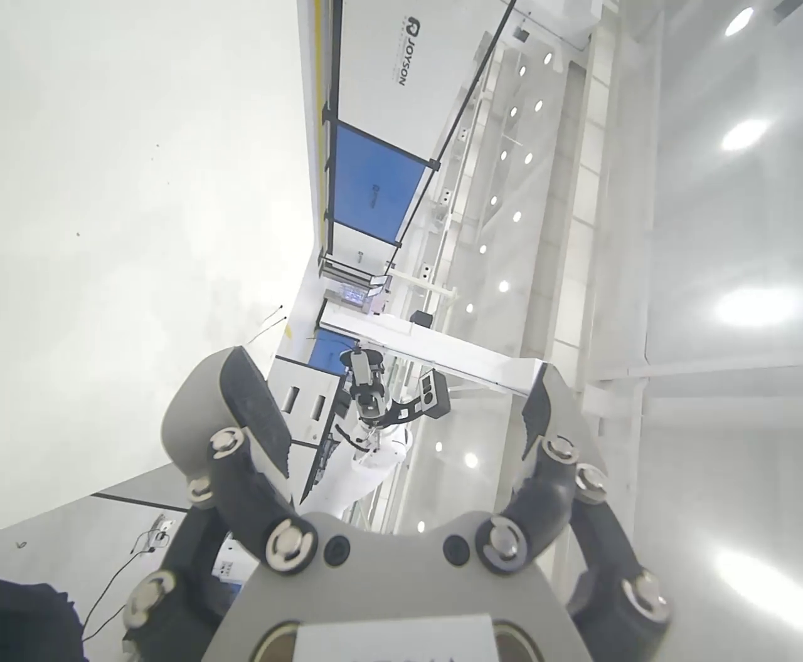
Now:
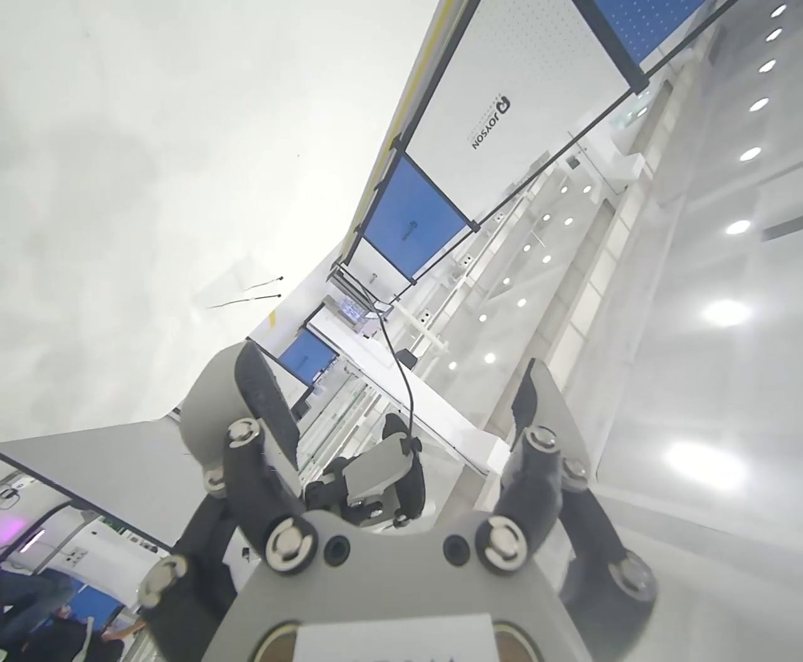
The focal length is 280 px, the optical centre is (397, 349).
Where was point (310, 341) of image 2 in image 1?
[329, 338]
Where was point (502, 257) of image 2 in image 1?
[481, 176]
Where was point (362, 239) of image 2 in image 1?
[335, 224]
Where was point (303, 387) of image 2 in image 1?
[337, 379]
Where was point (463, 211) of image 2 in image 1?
[417, 154]
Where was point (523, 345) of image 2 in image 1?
[532, 260]
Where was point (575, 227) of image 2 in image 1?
[548, 108]
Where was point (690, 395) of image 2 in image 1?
[718, 241]
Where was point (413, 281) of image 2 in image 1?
[397, 244]
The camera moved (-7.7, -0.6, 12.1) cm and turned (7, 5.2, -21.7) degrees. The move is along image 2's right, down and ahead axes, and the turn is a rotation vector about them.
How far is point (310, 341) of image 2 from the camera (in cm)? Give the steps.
Match in image 1: (329, 338)
Lens distortion: small
Without the rotation = (329, 338) rotated by (-7, -5.2, 21.7) degrees = (305, 342)
Shift in x = 305 - 310 = -5 px, too small to triangulate
Depth by eye: about 452.0 cm
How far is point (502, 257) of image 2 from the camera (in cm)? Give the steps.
Match in image 1: (481, 176)
Lens distortion: small
Without the rotation = (481, 176) rotated by (-7, -5.2, 21.7) degrees = (497, 258)
Shift in x = 497 - 502 = -5 px, too small to triangulate
Depth by eye: about 645.5 cm
